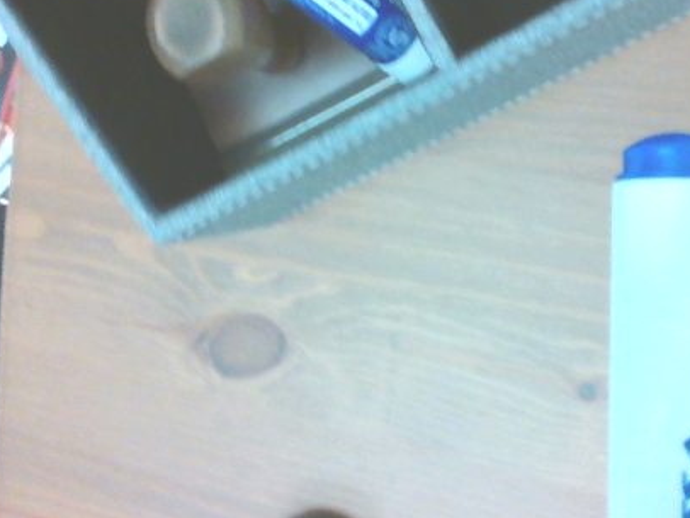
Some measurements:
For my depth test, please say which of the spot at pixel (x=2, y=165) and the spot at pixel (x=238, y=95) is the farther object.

The spot at pixel (x=2, y=165).

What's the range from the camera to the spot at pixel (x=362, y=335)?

322mm.

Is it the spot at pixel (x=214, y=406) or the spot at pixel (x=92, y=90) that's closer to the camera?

The spot at pixel (x=92, y=90).

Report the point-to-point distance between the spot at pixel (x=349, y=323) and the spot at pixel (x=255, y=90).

78mm.

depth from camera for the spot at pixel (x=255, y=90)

320mm.

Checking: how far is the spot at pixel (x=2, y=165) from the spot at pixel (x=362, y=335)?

145mm.

